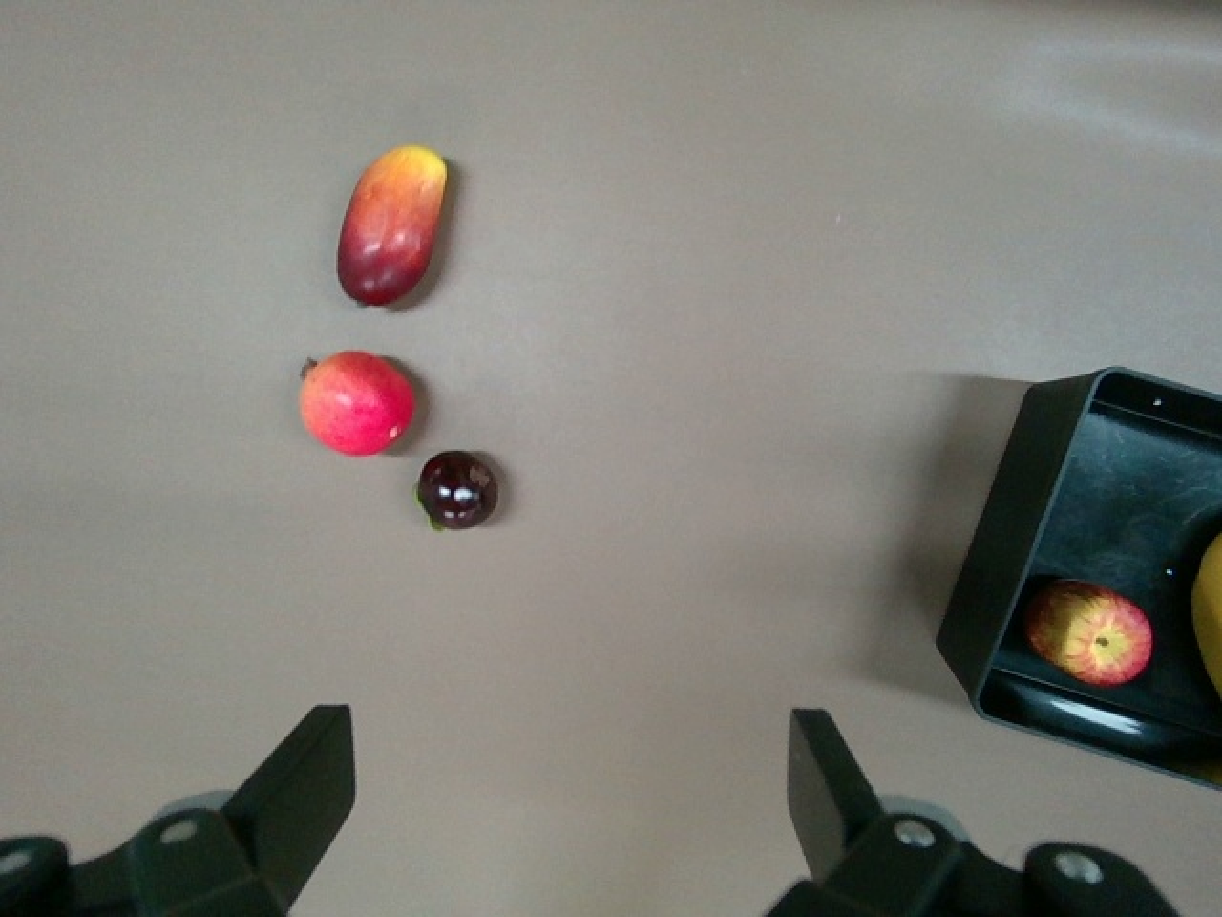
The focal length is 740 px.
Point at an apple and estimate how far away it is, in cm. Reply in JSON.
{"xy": [1079, 625], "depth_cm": 51.0}
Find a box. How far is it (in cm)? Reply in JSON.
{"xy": [1104, 495], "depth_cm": 56.1}
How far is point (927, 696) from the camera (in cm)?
59.2
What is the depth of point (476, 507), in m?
0.551
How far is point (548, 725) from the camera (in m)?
0.616
